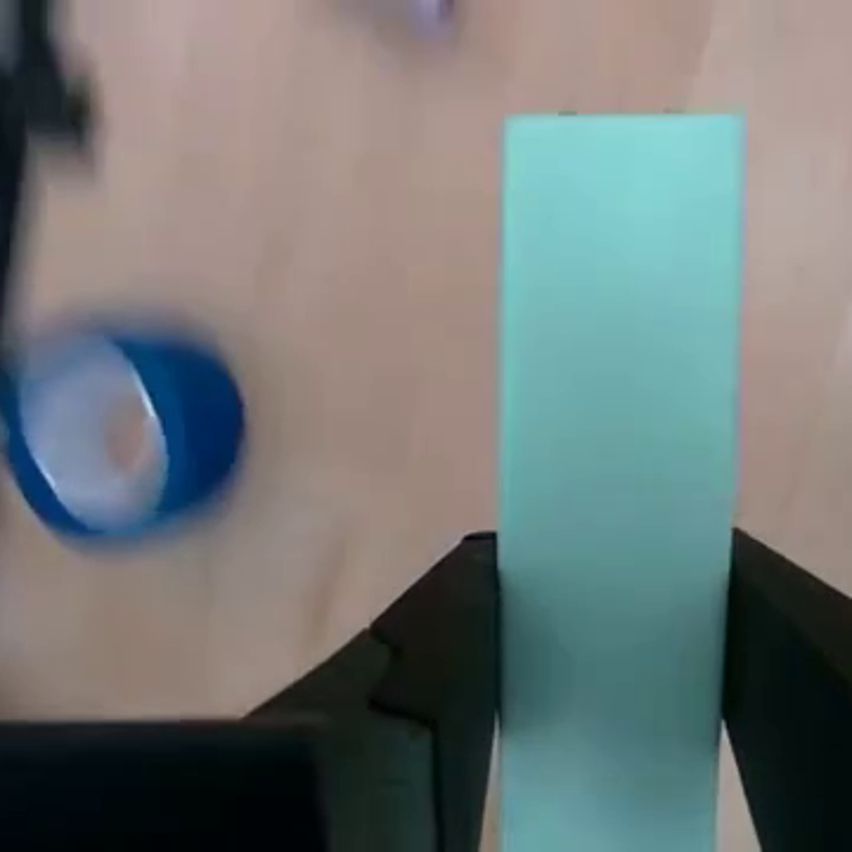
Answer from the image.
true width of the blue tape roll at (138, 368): 66mm
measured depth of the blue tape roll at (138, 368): 199mm
